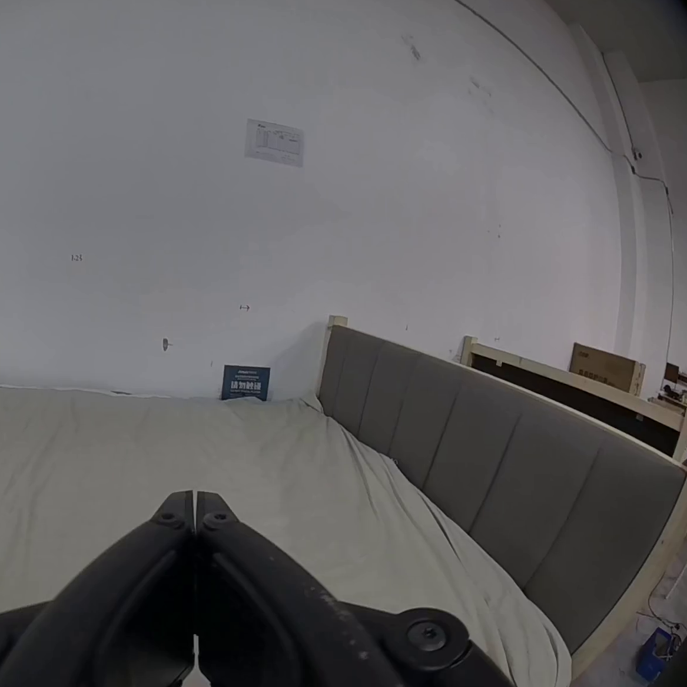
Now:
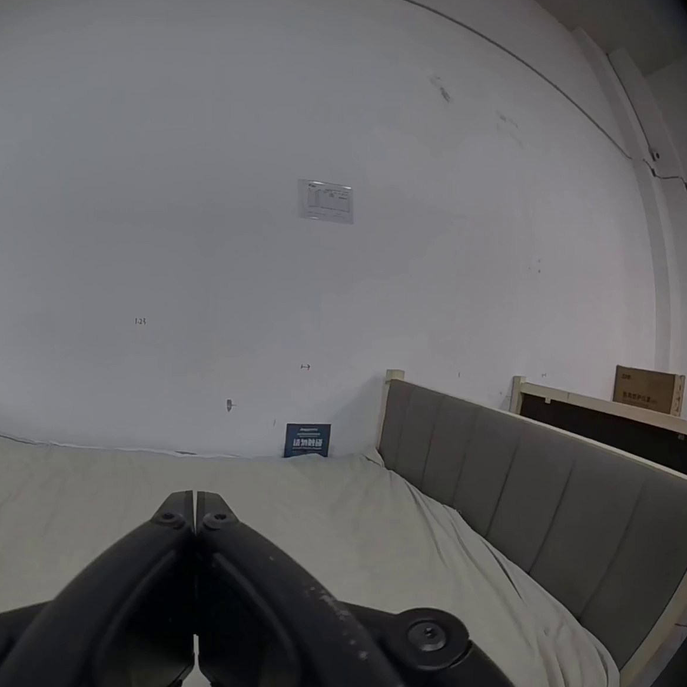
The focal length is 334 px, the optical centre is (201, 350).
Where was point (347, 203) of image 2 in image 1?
[297, 146]
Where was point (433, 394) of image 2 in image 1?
[373, 340]
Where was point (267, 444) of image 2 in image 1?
[204, 385]
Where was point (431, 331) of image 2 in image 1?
[379, 281]
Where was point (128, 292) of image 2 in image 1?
[66, 229]
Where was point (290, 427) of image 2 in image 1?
[228, 369]
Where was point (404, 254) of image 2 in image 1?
[355, 202]
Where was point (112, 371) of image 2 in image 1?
[48, 309]
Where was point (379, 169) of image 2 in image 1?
[336, 116]
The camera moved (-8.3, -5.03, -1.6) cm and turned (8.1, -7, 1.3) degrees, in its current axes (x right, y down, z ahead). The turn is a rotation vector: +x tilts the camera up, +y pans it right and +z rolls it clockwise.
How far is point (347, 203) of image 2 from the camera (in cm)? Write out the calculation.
In image 1: (297, 146)
Lens distortion: too large to triangulate
Estimated depth ~ 115.5 cm
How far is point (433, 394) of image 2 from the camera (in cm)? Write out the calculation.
In image 1: (373, 340)
Lens distortion: too large to triangulate
Estimated depth ~ 83.1 cm
